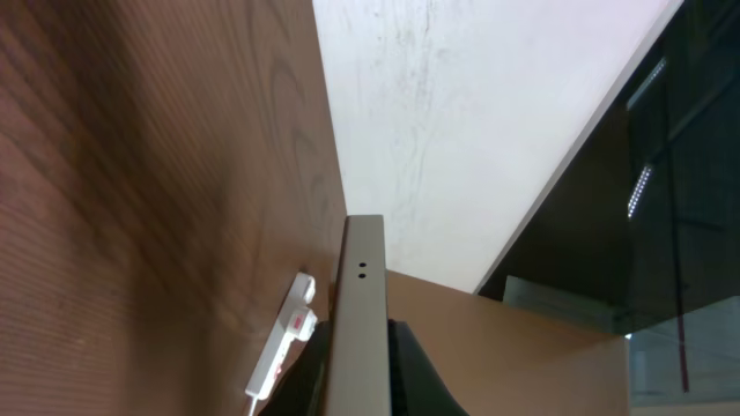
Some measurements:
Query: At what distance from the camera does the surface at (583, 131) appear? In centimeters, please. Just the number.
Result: 49
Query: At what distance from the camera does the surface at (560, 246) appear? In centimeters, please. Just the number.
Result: 81
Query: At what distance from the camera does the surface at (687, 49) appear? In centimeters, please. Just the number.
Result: 41
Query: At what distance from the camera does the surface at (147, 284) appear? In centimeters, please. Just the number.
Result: 31
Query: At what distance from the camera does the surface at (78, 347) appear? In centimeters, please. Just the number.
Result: 26
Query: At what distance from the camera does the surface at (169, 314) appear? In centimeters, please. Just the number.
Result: 34
